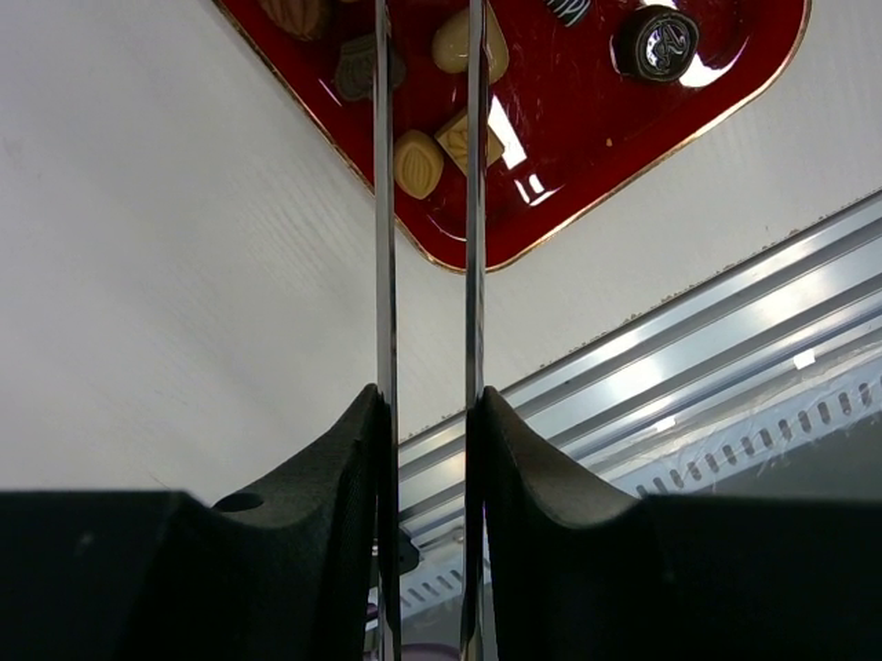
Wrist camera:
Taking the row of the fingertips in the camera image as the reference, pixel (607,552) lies below it.
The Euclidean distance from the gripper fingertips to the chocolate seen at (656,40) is 155 mm.
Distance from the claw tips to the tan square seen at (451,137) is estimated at 110 mm.
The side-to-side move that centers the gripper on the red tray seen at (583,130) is 62 mm right.
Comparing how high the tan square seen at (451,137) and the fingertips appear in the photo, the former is higher.
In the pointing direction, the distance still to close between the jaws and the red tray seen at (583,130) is 124 mm.
